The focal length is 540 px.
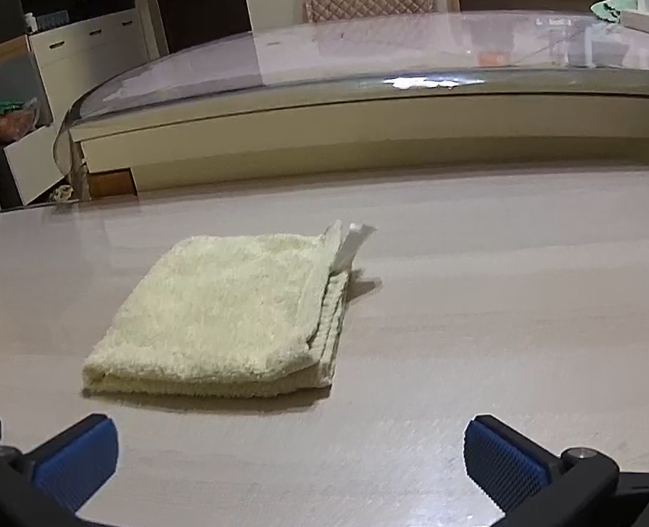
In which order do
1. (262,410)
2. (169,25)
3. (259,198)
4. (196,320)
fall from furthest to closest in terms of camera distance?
(169,25) > (259,198) > (196,320) > (262,410)

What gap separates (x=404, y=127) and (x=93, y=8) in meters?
3.370

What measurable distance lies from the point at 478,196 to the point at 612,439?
0.880 ft

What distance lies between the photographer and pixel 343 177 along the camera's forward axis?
0.519 m

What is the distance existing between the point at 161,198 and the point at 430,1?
1.434 meters

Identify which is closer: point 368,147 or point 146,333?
point 146,333

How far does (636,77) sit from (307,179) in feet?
1.124

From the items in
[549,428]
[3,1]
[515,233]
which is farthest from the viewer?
[3,1]

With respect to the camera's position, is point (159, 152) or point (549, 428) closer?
point (549, 428)

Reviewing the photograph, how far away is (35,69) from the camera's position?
7.654 feet

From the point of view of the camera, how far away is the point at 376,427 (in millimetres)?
232

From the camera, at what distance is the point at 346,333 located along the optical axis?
29.6 centimetres

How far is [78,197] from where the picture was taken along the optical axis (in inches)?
23.60

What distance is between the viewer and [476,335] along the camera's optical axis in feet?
0.915

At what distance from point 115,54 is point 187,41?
58.2 cm

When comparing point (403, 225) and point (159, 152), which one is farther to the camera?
point (159, 152)

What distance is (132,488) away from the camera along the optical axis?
0.215 m

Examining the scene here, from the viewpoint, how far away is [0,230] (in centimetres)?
54.5

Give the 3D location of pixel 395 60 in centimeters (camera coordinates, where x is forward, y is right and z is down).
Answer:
(53.5, 7.6, -21.2)

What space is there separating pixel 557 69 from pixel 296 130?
0.851ft

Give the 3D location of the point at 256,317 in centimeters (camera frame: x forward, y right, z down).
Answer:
(29.0, -3.7, 2.9)

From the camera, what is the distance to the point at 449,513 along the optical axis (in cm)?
18.7

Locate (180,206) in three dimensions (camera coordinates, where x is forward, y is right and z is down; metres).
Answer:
(0.513, -0.139, -0.057)
